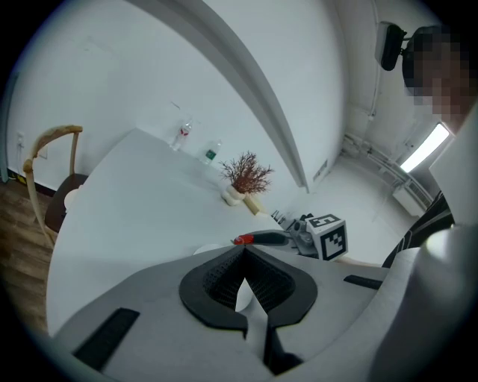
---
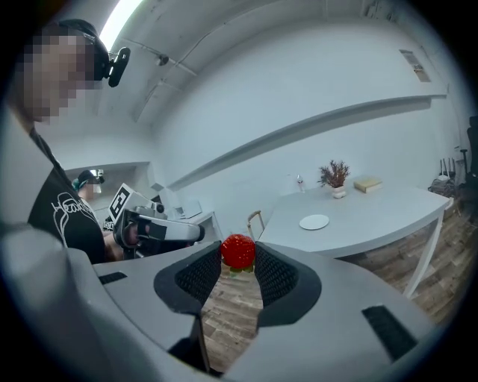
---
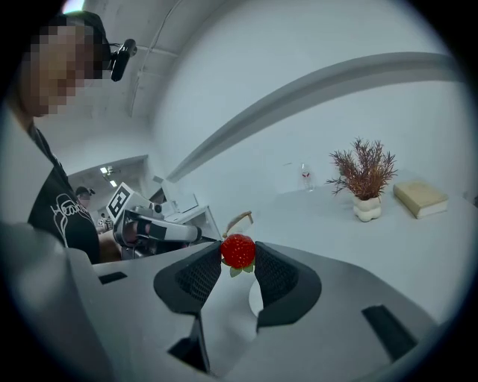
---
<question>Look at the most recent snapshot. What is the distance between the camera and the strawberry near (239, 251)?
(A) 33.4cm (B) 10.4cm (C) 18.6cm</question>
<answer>(B) 10.4cm</answer>
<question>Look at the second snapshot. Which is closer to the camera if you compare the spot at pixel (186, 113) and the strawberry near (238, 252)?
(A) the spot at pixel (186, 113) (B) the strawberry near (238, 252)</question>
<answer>(B) the strawberry near (238, 252)</answer>
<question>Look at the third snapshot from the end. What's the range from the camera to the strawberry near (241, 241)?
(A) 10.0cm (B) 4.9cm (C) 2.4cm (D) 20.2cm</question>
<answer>(D) 20.2cm</answer>
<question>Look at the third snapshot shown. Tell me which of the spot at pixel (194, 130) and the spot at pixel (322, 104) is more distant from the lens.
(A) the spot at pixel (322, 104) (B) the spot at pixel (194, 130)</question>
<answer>(B) the spot at pixel (194, 130)</answer>
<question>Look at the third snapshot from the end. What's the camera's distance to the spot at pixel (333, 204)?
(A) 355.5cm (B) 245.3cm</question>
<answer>(B) 245.3cm</answer>
